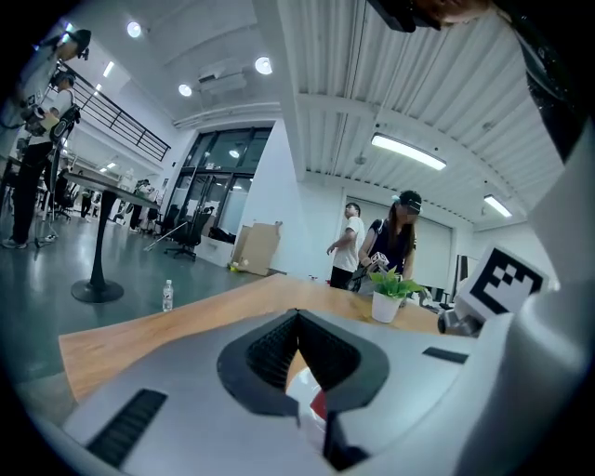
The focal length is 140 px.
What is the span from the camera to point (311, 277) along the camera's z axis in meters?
3.16

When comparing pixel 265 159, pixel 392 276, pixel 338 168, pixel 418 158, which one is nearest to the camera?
pixel 392 276

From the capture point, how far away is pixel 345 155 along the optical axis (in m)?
2.40

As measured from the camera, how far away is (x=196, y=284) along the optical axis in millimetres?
1617

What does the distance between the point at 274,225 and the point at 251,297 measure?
2889 mm

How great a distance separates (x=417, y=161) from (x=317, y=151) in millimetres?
1895

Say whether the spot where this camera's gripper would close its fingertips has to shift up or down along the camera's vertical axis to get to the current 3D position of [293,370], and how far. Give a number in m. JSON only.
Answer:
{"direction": "down", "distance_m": 0.164}

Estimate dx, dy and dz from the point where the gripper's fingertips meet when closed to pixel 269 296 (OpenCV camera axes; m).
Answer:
(-0.123, 0.168, 0.424)

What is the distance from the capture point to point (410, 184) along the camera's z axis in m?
2.54

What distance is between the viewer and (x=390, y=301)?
1.360 ft

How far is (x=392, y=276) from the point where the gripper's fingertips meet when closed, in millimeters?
501

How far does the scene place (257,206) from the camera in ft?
11.13

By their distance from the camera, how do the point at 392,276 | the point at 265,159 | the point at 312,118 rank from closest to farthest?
the point at 392,276, the point at 312,118, the point at 265,159

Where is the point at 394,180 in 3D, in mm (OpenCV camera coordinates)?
(2166, -1350, 2641)

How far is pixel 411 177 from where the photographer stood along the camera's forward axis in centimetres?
231.4

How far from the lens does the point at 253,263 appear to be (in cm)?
308.0

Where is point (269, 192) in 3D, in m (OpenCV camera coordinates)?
(-0.727, -1.220, 3.412)

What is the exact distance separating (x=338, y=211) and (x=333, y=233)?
0.57m

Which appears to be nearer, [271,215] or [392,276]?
[392,276]

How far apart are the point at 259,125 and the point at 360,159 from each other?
4.17m

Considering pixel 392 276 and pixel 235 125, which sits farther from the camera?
pixel 235 125

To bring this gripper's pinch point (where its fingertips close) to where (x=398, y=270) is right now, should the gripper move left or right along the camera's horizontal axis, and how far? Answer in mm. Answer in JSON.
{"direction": "right", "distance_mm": 693}

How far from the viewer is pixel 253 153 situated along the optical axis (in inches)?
157.09

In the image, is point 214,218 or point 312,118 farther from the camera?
point 214,218

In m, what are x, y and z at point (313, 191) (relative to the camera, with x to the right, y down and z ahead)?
(0.395, -1.242, 3.357)

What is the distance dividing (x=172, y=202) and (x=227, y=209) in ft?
8.78

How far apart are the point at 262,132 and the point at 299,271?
4.73 m
